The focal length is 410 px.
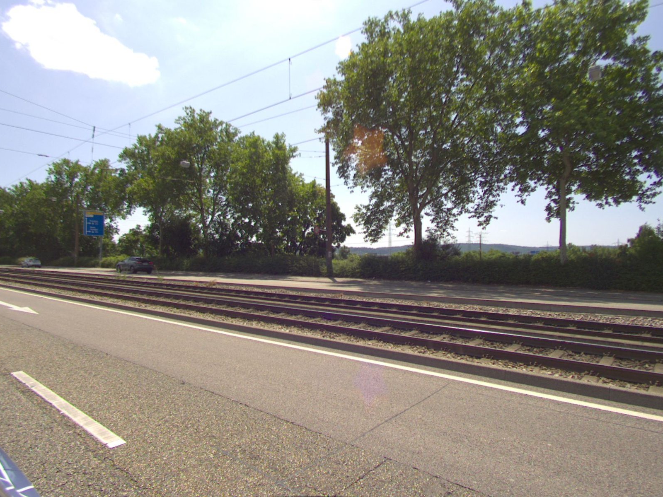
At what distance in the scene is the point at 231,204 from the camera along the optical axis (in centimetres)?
4024

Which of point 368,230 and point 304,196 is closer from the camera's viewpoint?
point 368,230

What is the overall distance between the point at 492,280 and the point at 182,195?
28.5m

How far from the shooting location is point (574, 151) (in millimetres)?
23107

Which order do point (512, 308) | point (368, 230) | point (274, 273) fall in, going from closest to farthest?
point (512, 308) → point (368, 230) → point (274, 273)

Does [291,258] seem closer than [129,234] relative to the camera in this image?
Yes

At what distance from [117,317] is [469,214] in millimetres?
22384

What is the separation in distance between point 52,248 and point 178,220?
33.3m

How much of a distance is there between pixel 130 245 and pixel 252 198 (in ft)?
118

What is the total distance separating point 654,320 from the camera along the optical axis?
9.59 meters

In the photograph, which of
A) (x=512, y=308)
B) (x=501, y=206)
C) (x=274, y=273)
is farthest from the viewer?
(x=274, y=273)

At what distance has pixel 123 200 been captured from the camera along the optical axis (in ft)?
157

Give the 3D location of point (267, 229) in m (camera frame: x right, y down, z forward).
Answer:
(-5.78, -1.66, 36.80)

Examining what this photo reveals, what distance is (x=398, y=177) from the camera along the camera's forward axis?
29.2 metres

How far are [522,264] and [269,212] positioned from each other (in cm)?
2272

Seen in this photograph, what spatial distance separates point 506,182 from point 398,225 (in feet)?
34.5

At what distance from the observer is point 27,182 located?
60659 millimetres

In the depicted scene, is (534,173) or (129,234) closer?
(534,173)

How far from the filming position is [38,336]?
7.48 meters

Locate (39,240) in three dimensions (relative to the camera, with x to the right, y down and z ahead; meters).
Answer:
(-52.41, -1.48, 72.78)

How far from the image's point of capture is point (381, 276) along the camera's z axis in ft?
95.7

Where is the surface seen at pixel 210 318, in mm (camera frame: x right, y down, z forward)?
(-3055, 1709, 10340)

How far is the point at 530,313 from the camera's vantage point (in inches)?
439
